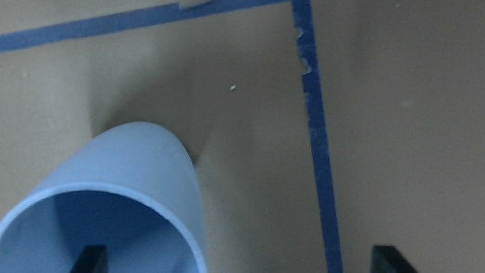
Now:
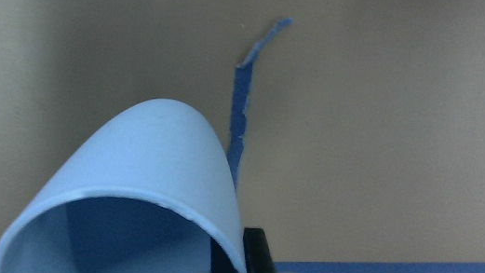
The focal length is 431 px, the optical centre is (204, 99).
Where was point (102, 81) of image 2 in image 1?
out of view
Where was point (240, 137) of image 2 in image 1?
out of view
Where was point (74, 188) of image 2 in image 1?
moved
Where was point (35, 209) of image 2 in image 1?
moved
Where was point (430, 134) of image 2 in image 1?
out of view
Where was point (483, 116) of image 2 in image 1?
out of view
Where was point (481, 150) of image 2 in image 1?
out of view
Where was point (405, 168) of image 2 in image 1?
out of view
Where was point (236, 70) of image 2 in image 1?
out of view
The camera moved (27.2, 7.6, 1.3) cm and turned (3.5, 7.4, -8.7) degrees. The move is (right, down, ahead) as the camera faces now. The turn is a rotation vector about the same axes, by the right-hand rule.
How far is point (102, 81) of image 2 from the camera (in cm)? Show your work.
In image 1: out of view, so can't triangulate
Depth by eye: about 23.7 cm
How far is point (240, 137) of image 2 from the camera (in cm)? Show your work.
In image 1: out of view, so can't triangulate
Depth by eye: about 25.1 cm
